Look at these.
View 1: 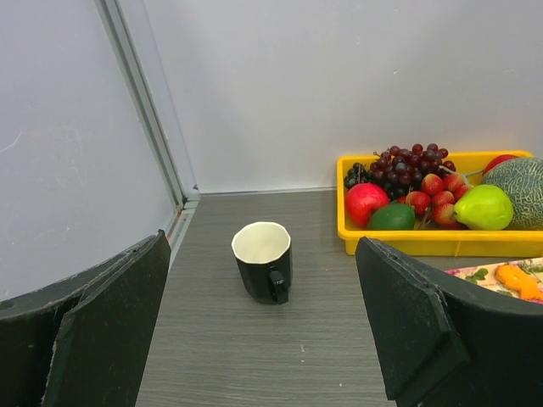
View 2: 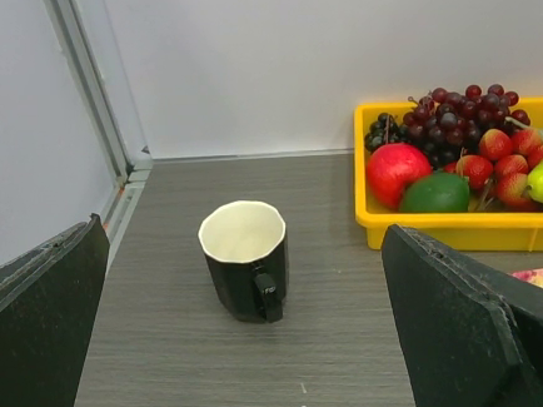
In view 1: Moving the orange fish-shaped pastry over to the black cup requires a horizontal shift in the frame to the left.
